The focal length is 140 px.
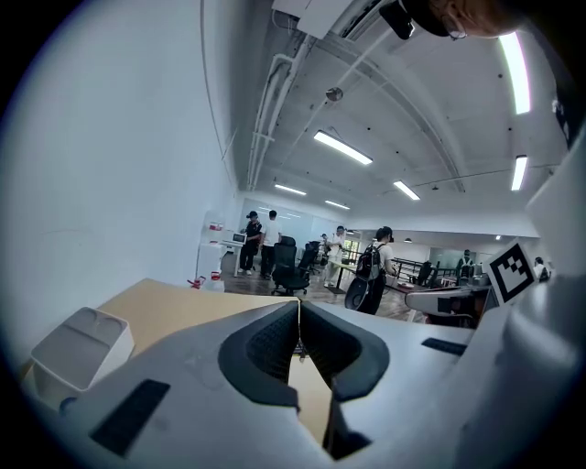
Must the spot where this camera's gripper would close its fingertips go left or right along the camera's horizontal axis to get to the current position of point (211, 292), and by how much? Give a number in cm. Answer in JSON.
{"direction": "left", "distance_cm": 50.8}

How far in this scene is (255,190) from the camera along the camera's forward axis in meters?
4.92

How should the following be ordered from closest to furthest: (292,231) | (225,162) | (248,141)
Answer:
(225,162), (248,141), (292,231)

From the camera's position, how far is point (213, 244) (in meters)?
1.74

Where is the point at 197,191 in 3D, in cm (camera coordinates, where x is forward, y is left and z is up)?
(124.3, 104.1, 44.3)

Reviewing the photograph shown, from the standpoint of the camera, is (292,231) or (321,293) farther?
(292,231)

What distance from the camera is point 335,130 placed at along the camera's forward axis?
8.024ft

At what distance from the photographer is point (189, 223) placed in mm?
1231

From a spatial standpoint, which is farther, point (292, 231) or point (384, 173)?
point (292, 231)

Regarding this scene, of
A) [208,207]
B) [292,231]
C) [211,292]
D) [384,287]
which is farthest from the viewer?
[292,231]

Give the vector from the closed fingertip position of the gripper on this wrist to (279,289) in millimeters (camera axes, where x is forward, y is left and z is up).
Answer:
(2710, 365, -1119)

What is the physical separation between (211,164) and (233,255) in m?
4.05

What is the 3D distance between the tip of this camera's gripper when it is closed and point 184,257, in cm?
160.3

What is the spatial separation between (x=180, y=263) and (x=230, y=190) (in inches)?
101.95

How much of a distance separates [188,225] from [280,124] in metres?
2.96

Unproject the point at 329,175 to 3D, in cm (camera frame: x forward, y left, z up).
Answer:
(475.1, -118.5, 213.5)

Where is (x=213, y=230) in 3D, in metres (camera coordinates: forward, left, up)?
(1.715, 1.120, 0.049)

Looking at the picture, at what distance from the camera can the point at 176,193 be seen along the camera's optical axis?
0.83 m

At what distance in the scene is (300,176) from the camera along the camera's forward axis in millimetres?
5055

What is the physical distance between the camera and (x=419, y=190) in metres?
3.56

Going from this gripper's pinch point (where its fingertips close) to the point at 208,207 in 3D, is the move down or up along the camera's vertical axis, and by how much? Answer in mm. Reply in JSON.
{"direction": "up", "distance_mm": 430}

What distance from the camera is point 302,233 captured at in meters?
5.20

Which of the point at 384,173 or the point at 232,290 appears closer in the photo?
the point at 232,290

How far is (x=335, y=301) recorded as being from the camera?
265.2cm

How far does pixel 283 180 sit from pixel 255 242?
2.83 meters

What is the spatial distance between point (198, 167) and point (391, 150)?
3.79m

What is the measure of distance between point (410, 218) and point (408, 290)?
3754mm
